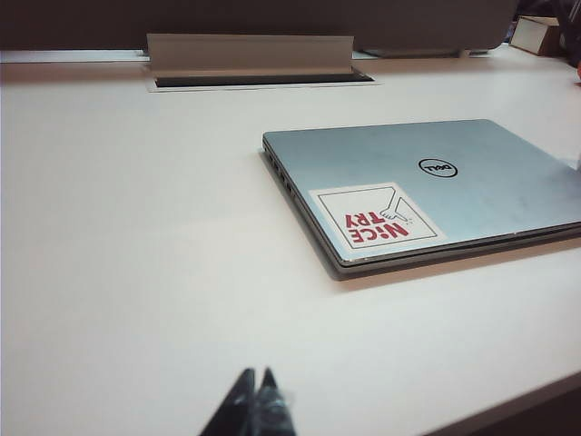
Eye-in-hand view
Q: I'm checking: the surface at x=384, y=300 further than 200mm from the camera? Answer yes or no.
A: yes
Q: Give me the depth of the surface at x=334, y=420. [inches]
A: ~8.8in
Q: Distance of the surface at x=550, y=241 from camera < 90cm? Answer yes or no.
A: yes
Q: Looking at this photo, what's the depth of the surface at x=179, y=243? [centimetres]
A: ~33.0cm
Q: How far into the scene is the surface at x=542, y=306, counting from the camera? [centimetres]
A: ~30.6cm
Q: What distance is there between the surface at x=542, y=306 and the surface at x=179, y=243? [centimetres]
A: ~28.0cm
